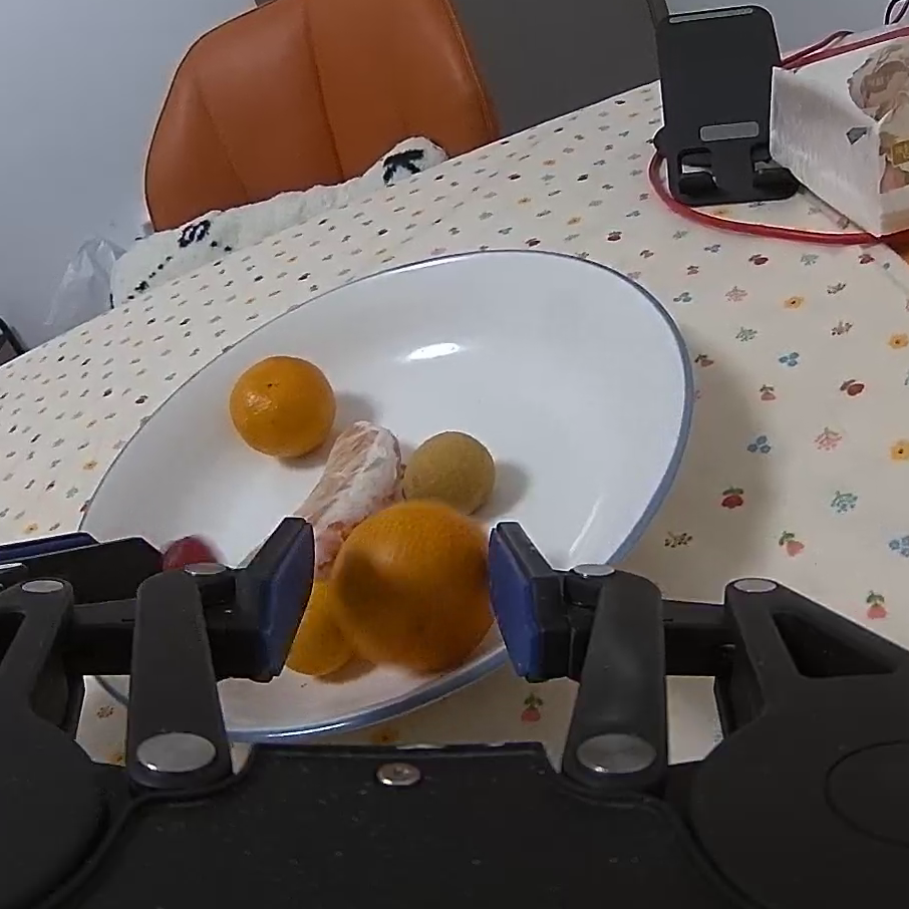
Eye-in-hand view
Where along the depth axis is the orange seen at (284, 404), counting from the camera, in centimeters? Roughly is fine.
Approximately 27 cm.
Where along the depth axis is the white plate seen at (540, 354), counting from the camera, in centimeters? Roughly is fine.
Approximately 26 cm.
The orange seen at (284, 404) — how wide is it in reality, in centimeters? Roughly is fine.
Best guess: 4 cm.
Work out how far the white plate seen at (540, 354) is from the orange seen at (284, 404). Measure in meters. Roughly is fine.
My estimate is 0.09 m.
